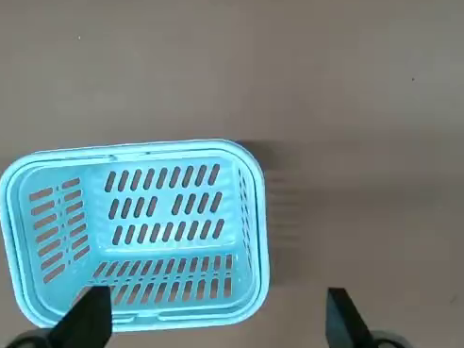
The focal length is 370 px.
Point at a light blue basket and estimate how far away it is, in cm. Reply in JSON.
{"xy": [159, 222], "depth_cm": 62.7}
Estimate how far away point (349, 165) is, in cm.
61.2
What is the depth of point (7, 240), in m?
0.448
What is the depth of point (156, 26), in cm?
57.6
